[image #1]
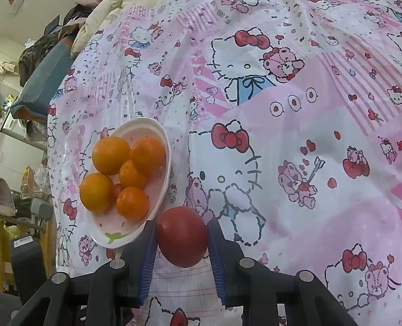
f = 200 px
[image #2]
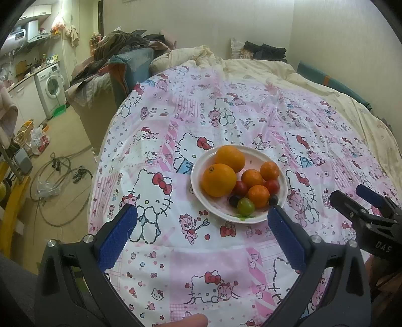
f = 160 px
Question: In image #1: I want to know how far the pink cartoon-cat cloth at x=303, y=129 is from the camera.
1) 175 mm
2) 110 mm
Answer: 1)

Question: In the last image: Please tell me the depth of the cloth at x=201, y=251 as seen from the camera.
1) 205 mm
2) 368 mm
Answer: 1)

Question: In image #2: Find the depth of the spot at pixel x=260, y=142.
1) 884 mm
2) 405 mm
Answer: 2)

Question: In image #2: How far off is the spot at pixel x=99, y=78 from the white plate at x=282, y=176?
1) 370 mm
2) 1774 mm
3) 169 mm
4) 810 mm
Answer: 4)

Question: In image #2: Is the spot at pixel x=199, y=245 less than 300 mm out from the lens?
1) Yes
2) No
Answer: 1)

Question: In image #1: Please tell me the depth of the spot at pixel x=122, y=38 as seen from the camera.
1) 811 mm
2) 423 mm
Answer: 2)

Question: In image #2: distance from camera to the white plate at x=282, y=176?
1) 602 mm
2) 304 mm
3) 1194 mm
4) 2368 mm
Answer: 2)

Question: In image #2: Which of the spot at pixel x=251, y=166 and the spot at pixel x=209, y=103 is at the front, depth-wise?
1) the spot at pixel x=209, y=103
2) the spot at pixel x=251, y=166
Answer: 2)

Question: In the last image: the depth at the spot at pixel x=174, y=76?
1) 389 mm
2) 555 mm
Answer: 2)

